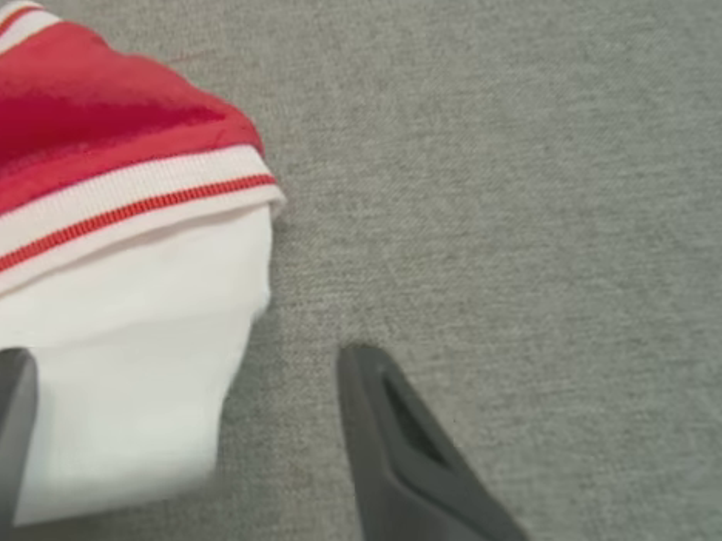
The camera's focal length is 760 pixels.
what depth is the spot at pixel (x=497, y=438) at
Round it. 0.14 metres or so.
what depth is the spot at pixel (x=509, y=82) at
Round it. 0.20 metres or so.
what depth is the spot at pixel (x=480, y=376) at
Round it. 0.15 metres or so.
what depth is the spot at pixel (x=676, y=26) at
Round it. 0.22 metres or so.
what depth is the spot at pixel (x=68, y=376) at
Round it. 0.12 metres or so.
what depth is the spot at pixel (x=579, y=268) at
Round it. 0.16 metres or so.
